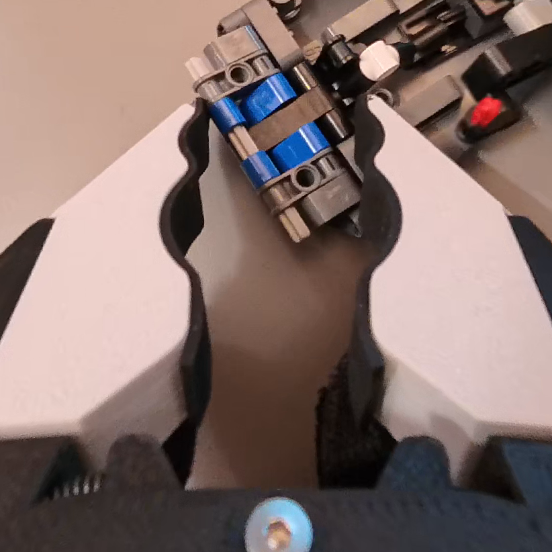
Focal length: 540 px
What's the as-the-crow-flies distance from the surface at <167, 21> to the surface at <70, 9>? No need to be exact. Approx. 3 cm.
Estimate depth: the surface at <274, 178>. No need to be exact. Approx. 13 cm.
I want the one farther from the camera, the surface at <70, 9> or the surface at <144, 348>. The surface at <70, 9>.
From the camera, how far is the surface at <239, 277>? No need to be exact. Approx. 16 cm.
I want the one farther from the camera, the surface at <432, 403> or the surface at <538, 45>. The surface at <538, 45>.
